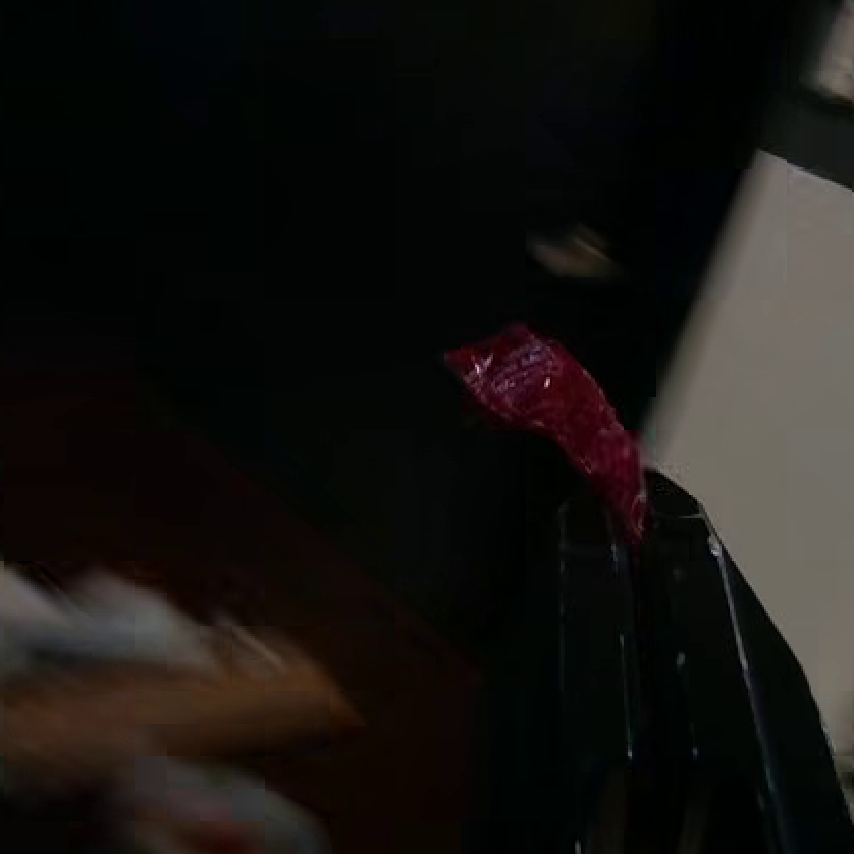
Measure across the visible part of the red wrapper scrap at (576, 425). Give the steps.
Physical span: about 2.6 cm
Edge pixels: (483, 341), (645, 487)
Span in the image = sqrt((645 - 483)^2 + (487 - 341)^2) = 218 px
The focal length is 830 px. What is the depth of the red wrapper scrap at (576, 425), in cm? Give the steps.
Depth = focal length * physical span / span in the image = 830 * 2.6 / 218 = 9.9 cm
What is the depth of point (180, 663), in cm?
36.4
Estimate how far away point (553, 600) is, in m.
0.08
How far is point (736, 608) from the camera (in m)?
0.08
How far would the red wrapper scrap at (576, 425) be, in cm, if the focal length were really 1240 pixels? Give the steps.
Depth = focal length * physical span / span in the image = 1240 * 2.6 / 218 = 14.8 cm
